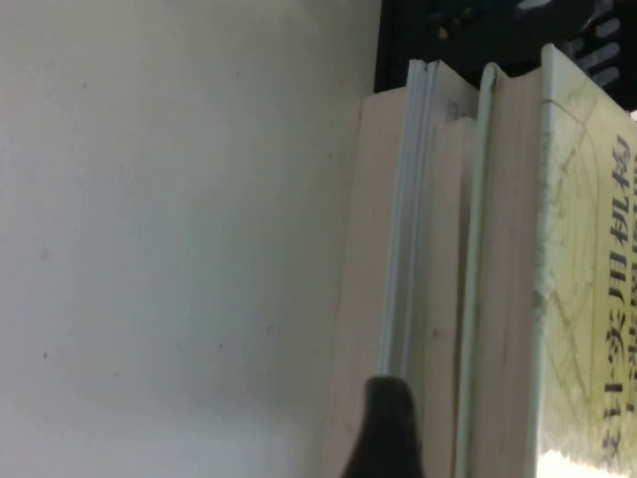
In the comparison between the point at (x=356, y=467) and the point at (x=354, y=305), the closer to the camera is the point at (x=356, y=467).
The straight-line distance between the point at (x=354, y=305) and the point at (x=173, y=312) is 94 mm.
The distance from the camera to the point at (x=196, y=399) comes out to 250 mm.
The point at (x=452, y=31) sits 333 mm from the camera.
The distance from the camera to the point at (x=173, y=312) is 246 mm.
